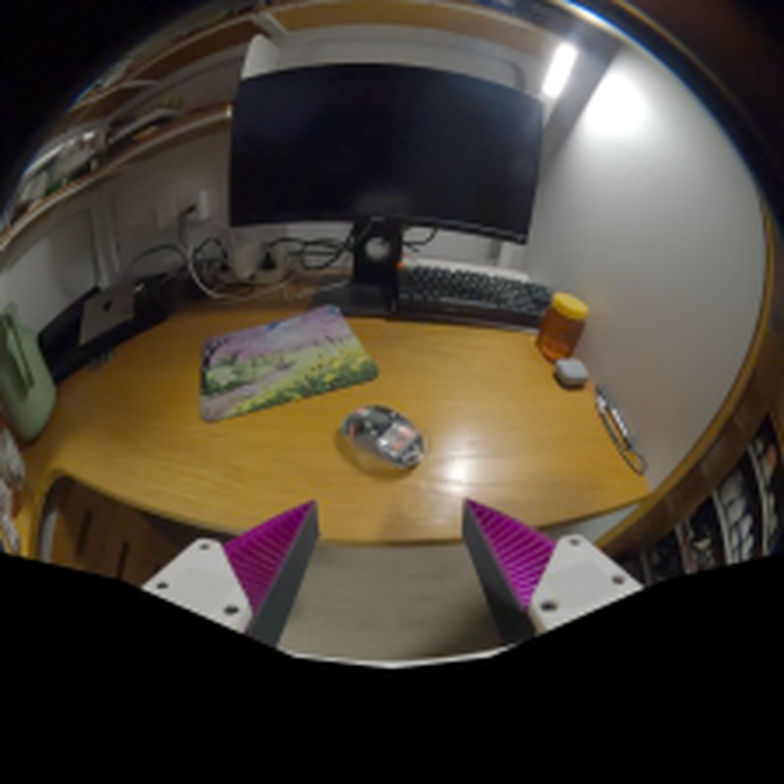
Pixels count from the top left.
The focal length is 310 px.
Determine the physical width of the small silver-grey computer mouse located at (383, 432). Report lengths in m.
Approximately 0.047 metres

The large dark monitor located at (383, 148) is how far from the camera? Report lengths in m.
Approximately 0.387 metres

Estimate the physical length of the small silver-grey computer mouse located at (383, 432) from the picture. Report lengths in m.
Approximately 0.092 metres

Looking at this photo, what's the depth of the small silver-grey computer mouse located at (383, 432)? Report lengths in m.
Approximately 0.329 metres

